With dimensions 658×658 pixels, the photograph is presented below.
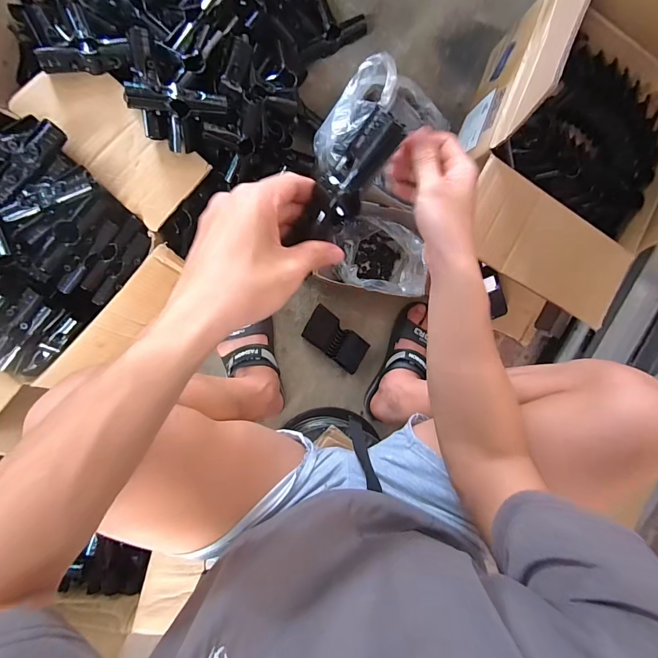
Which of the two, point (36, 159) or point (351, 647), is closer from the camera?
point (351, 647)

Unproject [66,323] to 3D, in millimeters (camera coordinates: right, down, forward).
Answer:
(-406, -9, 564)

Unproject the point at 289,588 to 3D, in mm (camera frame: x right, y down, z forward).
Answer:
(-33, 215, 302)

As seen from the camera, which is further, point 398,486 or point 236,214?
point 398,486

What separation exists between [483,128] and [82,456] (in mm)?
646

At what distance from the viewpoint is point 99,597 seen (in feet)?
2.26

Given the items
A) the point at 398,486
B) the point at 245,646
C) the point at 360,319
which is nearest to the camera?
the point at 245,646

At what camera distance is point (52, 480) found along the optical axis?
220 mm

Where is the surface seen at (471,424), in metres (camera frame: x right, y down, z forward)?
(0.142, 0.096, 0.365)

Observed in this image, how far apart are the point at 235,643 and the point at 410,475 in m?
0.29

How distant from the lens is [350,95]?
59.8 centimetres

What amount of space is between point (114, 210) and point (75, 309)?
16.5 cm

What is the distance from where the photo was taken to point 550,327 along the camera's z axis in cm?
76.7

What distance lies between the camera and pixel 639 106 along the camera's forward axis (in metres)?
0.61

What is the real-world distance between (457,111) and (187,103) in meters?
0.53

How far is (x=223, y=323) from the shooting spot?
0.740ft

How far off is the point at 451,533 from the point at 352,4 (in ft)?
2.99

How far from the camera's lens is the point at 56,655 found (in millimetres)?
210

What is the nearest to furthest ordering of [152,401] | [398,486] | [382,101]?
1. [152,401]
2. [398,486]
3. [382,101]

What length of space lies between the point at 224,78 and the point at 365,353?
0.51m

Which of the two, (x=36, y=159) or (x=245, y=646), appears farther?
(x=36, y=159)

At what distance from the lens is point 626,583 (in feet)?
0.78

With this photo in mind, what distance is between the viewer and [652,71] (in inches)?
23.71
